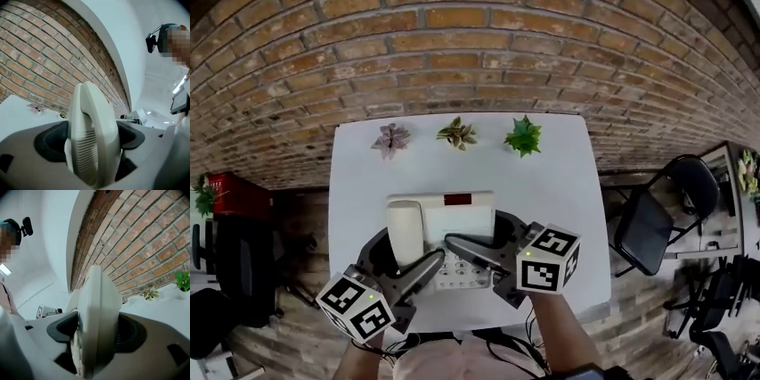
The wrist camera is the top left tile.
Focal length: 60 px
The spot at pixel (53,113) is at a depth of 330 mm.
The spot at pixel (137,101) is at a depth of 2644 mm.
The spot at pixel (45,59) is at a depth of 222 mm.
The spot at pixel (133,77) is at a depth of 808 mm.
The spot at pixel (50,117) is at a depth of 280 mm.
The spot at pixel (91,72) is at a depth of 458 mm.
